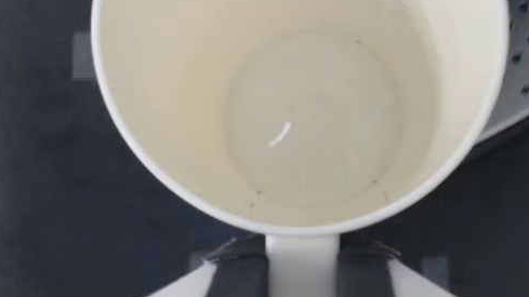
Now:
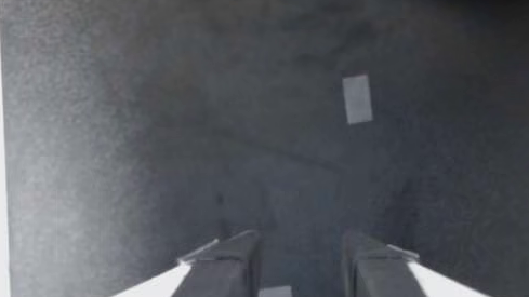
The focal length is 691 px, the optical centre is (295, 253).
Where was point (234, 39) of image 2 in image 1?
[87, 195]
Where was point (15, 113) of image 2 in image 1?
out of view
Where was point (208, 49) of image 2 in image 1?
[60, 201]
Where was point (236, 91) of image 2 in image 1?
[82, 250]
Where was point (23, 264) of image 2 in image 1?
out of view
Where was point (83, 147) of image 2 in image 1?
out of view
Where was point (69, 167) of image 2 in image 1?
out of view
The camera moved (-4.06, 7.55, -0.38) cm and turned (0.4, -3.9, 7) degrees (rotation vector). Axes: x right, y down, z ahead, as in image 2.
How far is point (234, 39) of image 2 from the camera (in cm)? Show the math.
Match in image 1: (87, 195)
Lens distortion: small
Without the rotation = (87, 195) rotated by (-0.4, 3.9, -7) degrees = (132, 223)
Shift in y = 223 − 39 = 184 px
Pixels from centre = 223 − 253 = -30 px
Depth = (focal length × move down − pixels from centre × move ahead) / shift = (691 × 7.55 − (-30) × (-0.38)) / 184 = (5217.05 − 11.4) / 184 = 5205.65 / 184 = 28.3 cm
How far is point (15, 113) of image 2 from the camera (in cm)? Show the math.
Match in image 1: out of view, so can't triangulate
Estimated depth ≈ 29.1 cm
